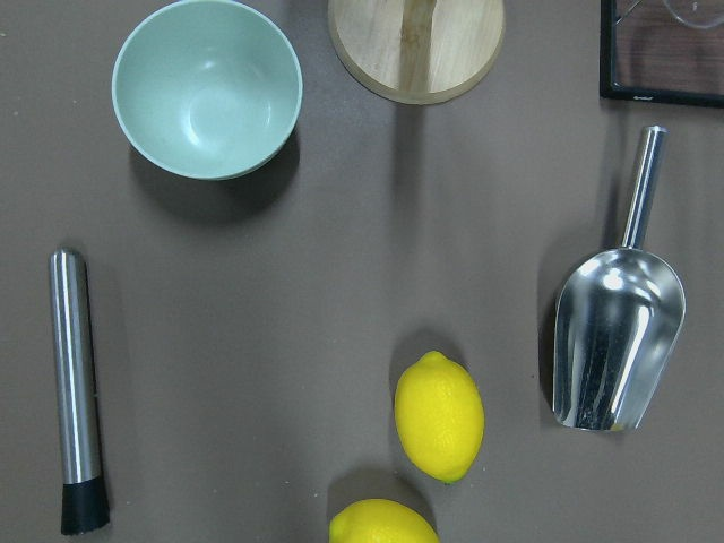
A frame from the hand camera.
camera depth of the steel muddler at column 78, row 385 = 38cm
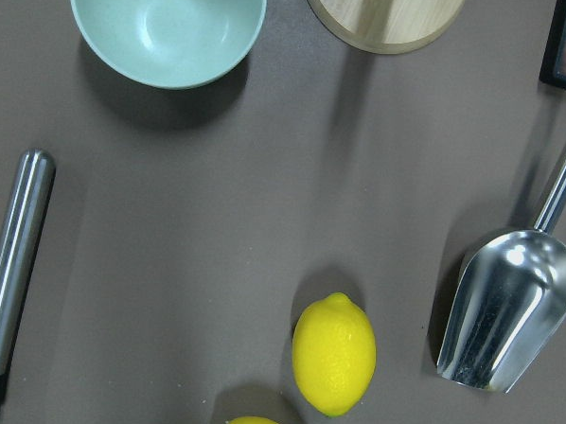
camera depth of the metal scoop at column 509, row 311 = 36cm
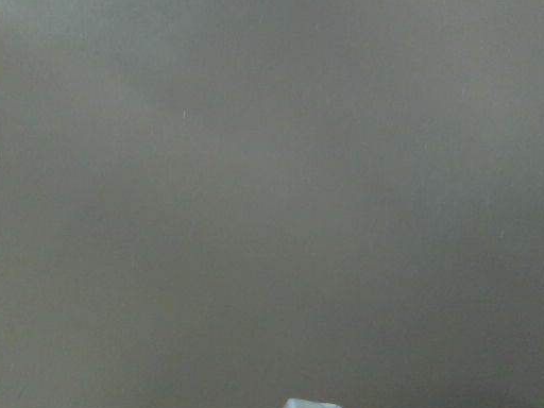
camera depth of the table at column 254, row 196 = 34cm
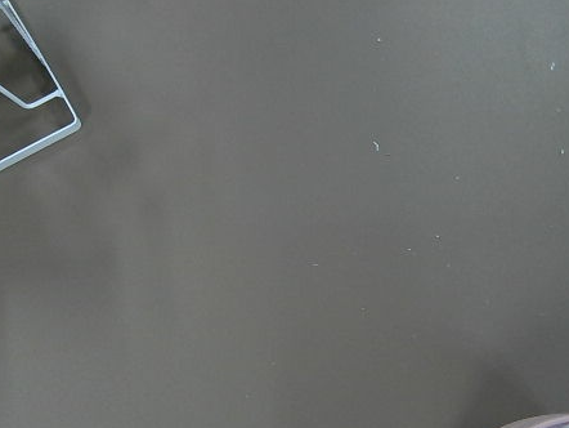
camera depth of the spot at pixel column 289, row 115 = 47cm
